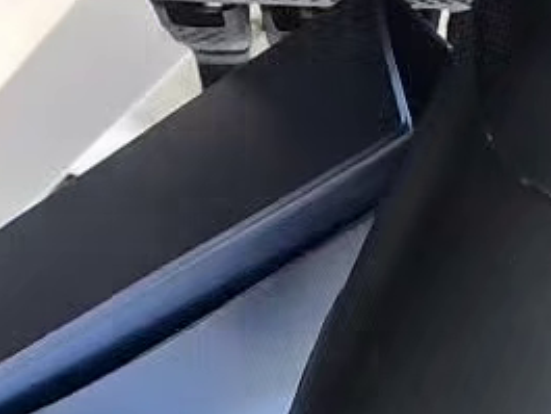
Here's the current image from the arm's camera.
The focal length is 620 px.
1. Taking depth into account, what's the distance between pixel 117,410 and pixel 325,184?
7.2 centimetres
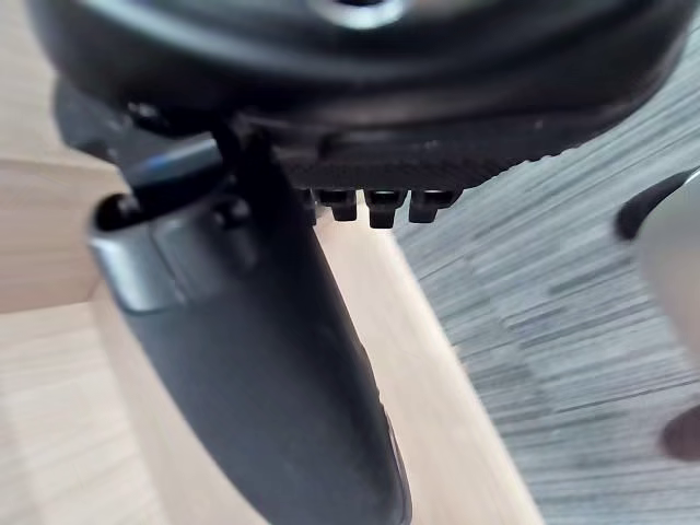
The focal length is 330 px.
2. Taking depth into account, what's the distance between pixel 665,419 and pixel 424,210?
62.1 centimetres
